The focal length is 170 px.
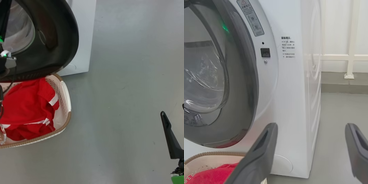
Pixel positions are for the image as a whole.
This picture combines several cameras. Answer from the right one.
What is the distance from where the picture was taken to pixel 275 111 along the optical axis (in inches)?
18.23

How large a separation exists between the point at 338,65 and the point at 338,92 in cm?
21.6

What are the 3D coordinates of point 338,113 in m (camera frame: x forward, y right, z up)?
(0.906, 0.348, -0.120)

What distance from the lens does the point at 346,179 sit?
0.552m

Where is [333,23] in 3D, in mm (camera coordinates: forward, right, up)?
(1113, 385, 463)

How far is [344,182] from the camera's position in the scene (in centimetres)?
54.3

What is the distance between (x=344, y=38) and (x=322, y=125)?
656 mm

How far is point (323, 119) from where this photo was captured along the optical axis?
0.877m

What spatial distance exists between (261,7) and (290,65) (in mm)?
132

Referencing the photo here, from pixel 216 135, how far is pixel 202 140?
0.065 metres

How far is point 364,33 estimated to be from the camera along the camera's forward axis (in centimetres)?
108.3

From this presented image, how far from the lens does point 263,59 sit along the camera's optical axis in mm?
428

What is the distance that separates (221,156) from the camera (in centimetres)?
58.5

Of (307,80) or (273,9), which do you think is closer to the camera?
(273,9)

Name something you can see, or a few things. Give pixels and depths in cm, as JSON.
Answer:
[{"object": "washing machine door", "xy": [240, 90], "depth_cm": 35.3}]

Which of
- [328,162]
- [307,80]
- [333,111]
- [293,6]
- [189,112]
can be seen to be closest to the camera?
[293,6]

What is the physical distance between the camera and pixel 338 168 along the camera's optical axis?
597 millimetres
